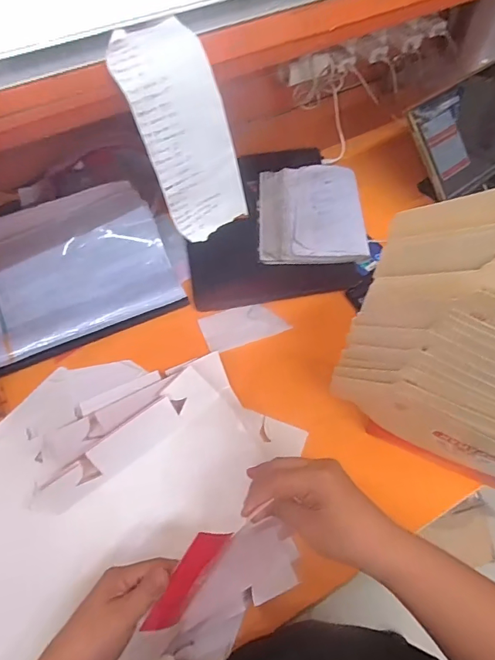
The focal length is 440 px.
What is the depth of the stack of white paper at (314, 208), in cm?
74.9
